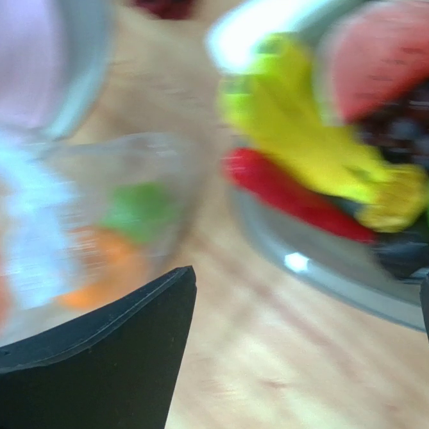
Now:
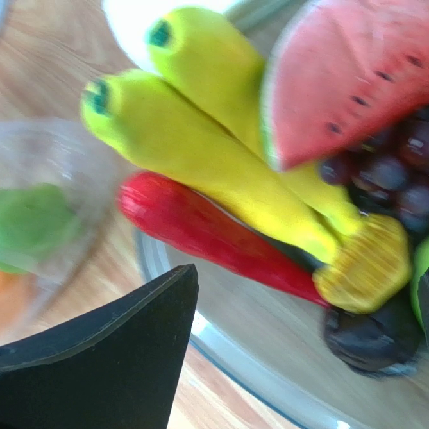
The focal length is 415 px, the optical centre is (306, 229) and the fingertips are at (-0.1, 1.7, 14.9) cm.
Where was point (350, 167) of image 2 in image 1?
[375, 129]
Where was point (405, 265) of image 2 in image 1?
[424, 192]
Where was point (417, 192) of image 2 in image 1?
[426, 139]
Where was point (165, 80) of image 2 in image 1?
[263, 77]
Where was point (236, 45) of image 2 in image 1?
[302, 54]
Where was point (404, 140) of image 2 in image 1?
[413, 104]
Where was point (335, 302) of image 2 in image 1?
[378, 227]
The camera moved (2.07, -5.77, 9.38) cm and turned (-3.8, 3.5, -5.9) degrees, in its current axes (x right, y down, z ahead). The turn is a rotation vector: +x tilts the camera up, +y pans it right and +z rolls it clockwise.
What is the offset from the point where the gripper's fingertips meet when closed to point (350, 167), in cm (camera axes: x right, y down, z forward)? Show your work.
Match in image 1: (375, 129)
Lens distortion: small
With the camera's turn undone = (375, 129) rotated by (3.8, -3.5, 5.9) degrees = (362, 107)
Parallax in y = 107 - 167 = -60 px
Pixels from centre = 107 - 229 = -122 px
Depth = (focal length * move down - pixels from centre * move ahead) / parallax = (415 * (-5.77) - (-122) * 9.38) / (-60) = (-2394.55 - (-1144.36)) / (-60) = -1250.19 / (-60) = 20.8 cm
Right of the camera = (x - centre x) * depth / focal length = (350 - 306) * 20.8 / 415 = 2.2 cm
Down from the camera = (y - centre y) * depth / focal length = (167 - 229) * 20.8 / 415 = -3.1 cm
From the fingertips = (right, down, depth) - fingertips = (2.2, -3.1, 20.8) - (-0.1, 1.7, 14.9) = (2.3, -4.8, 5.9) cm
Would the fingertips close on that exact spot? no
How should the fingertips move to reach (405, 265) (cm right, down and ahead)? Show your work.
Match in image 1: (424, 192)
Lens distortion: small
With the camera's turn undone = (424, 192) rotated by (3.8, -3.5, 5.9) degrees = (402, 176)
Parallax in y = 176 - 265 = -89 px
Pixels from centre = 176 - 229 = -53 px
Depth = (focal length * move down - pixels from centre * move ahead) / parallax = (415 * (-5.77) - (-53) * 9.38) / (-89) = (-2394.55 - (-497.14)) / (-89) = -1897.41 / (-89) = 21.3 cm
Right of the camera = (x - centre x) * depth / focal length = (405 - 306) * 21.3 / 415 = 5.1 cm
Down from the camera = (y - centre y) * depth / focal length = (265 - 229) * 21.3 / 415 = 1.8 cm
From the fingertips = (right, down, depth) - fingertips = (5.1, 1.8, 21.3) - (-0.1, 1.7, 14.9) = (5.2, 0.1, 6.4) cm
Would the fingertips close on that exact spot? no
